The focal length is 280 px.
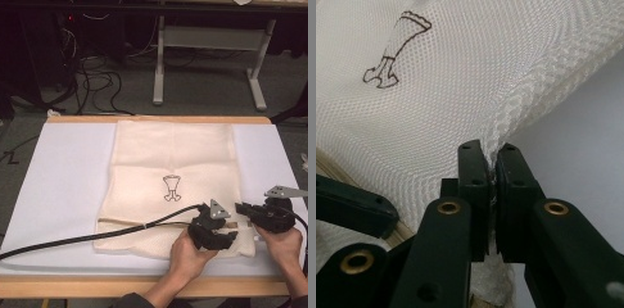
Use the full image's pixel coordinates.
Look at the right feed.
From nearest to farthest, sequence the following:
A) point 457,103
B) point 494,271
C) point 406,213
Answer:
1. point 494,271
2. point 406,213
3. point 457,103

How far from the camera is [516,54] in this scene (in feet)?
0.613

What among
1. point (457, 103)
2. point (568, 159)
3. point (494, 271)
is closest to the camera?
point (494, 271)

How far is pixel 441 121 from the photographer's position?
19.2cm

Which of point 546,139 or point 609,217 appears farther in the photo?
point 546,139

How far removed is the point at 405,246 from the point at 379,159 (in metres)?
0.114

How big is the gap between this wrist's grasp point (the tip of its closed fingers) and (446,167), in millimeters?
52

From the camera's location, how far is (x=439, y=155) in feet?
0.557

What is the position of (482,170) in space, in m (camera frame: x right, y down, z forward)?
(0.004, 0.005, 0.088)

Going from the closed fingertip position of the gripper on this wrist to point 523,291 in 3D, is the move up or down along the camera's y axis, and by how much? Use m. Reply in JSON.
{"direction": "down", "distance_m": 0.046}

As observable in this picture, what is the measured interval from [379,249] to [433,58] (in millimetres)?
192

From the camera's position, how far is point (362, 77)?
0.239m

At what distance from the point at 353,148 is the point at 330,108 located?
0.063m

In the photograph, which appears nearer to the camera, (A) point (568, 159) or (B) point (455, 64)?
(A) point (568, 159)

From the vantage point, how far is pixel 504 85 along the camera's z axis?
0.183 m

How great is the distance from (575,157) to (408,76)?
143 millimetres

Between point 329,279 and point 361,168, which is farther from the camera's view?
point 361,168

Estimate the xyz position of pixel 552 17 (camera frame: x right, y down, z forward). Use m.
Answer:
(0.053, -0.088, 0.180)

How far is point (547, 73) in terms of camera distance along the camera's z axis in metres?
0.118

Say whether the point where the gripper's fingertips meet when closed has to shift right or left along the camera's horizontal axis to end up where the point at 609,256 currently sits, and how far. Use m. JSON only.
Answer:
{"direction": "right", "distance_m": 0.022}

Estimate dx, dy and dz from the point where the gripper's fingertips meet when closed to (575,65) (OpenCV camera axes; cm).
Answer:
(4.0, -4.6, 0.9)

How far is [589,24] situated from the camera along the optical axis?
0.144 m

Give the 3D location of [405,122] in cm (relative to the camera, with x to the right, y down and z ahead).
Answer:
(-4.7, -2.3, 20.1)

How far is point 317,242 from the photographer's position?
0.486ft

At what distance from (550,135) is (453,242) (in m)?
0.130

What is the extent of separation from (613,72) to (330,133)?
0.677 feet

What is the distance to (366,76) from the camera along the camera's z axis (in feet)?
0.783
